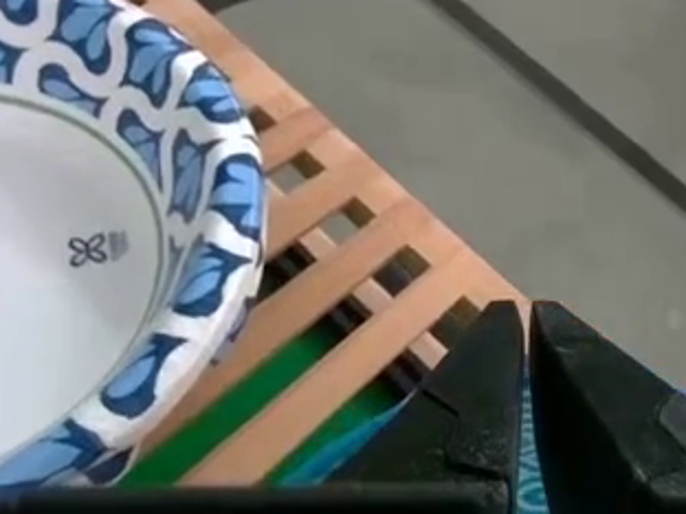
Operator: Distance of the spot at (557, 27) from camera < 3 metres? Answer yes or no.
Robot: Yes.
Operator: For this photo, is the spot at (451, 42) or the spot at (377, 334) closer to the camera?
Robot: The spot at (377, 334).
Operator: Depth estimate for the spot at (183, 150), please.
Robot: 0.22 metres.
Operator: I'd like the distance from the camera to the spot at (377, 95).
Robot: 1.65 metres.
